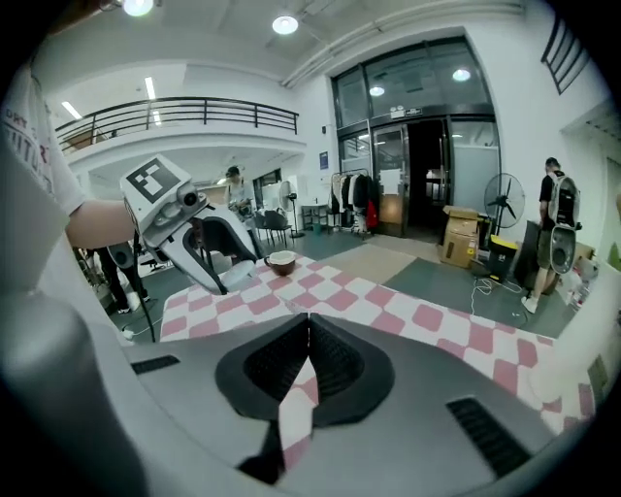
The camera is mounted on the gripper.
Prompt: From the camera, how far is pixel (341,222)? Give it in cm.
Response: 407.6 cm

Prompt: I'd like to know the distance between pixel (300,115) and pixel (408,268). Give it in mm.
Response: 4952 mm

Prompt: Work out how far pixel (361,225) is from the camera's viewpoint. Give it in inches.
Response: 123.6 in

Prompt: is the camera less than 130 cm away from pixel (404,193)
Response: No

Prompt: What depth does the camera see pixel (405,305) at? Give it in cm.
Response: 32.9 cm

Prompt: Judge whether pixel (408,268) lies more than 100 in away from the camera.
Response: No

